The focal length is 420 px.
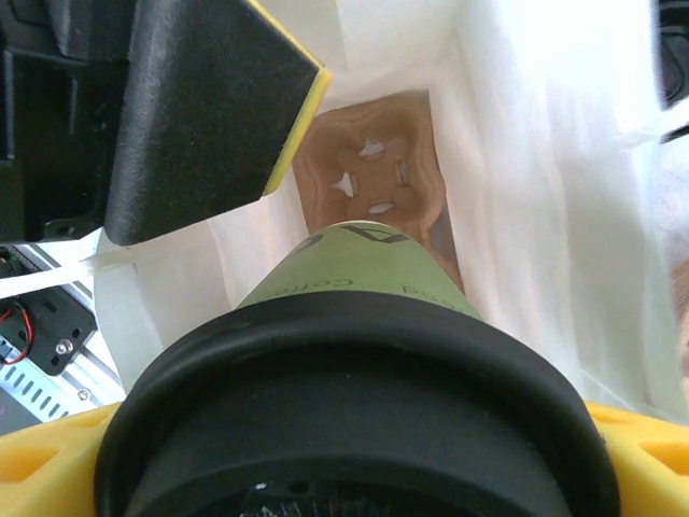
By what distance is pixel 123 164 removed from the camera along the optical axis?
8.1cm

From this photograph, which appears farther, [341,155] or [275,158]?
[341,155]

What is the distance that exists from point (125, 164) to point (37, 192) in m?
0.017

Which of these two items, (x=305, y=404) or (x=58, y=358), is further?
(x=58, y=358)

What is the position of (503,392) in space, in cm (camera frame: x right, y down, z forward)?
(2.4, 1.9, 6.1)

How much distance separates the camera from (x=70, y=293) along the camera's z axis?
38.4 cm

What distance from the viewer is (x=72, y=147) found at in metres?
0.076

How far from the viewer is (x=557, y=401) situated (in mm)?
60

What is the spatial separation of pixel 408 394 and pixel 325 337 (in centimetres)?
1.3

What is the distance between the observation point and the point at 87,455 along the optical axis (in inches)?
2.68

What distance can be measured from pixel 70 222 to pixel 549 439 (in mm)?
98

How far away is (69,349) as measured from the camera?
0.385 meters

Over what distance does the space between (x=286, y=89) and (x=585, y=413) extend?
79 mm

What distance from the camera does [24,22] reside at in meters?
0.066

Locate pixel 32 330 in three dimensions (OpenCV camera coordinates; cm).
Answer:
(-28.3, 6.5, 38.6)

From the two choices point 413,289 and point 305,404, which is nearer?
point 305,404

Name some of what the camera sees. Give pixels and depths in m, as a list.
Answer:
- brown carrier (371, 162): 0.319 m
- takeout coffee (361, 270): 0.087 m

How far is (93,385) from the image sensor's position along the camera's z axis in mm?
395
